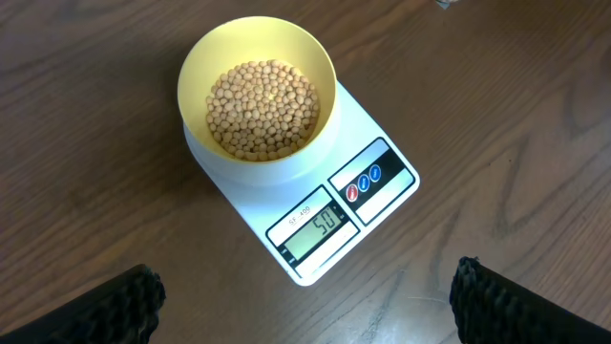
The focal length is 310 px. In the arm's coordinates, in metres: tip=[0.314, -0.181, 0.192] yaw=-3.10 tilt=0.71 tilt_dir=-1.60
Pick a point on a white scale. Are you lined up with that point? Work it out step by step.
White scale: at (310, 215)
Spot straight below the gripper: (294, 262)
Offset right in the image ≈ 0.014 m
Offset up in the image ≈ 0.040 m
Image right, in the arm's axes = (cos(yaw), sin(yaw)) = (cos(-3.10), sin(-3.10)) = (-0.999, -0.042)
Image up, in the arm's axes = (-sin(yaw), cos(yaw)) = (0.042, -0.999)
Move = offset right × image right + offset up × image up = 0.014 × (-0.999, -0.042) + 0.040 × (0.042, -0.999) = (-0.012, -0.041) m
Goal = tip + move = (0.314, -0.181) + (-0.012, -0.041) = (0.302, -0.222) m
Length of the move = √((-0.012)² + (-0.041)²) = 0.043 m
Lined up (within 0.02 m)? 0.043 ≥ 0.02, so no
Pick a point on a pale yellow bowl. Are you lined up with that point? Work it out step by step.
Pale yellow bowl: at (253, 38)
Spot straight below the gripper: (294, 262)
Offset right in the image ≈ -0.038 m
Offset up in the image ≈ 0.182 m
Image right, in the arm's axes = (cos(yaw), sin(yaw)) = (cos(-3.10), sin(-3.10)) = (-0.999, -0.042)
Image up, in the arm's axes = (-sin(yaw), cos(yaw)) = (0.042, -0.999)
Move = offset right × image right + offset up × image up = -0.038 × (-0.999, -0.042) + 0.182 × (0.042, -0.999) = (0.046, -0.180) m
Goal = tip + move = (0.314, -0.181) + (0.046, -0.180) = (0.360, -0.361) m
Length of the move = √(0.046² + (-0.180)²) = 0.186 m
Lined up (within 0.02 m)? 0.186 ≥ 0.02, so no
